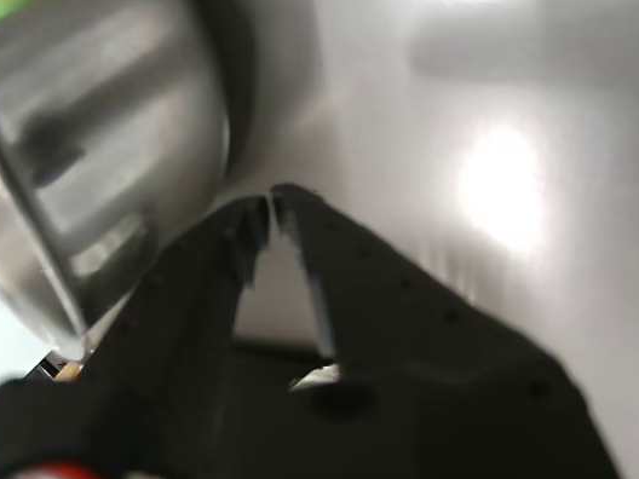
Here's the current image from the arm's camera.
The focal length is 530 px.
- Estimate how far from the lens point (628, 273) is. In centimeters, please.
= 14.5
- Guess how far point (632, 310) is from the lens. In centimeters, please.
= 15.1
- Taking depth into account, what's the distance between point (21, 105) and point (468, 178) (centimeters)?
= 13.5
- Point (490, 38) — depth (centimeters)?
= 12.7
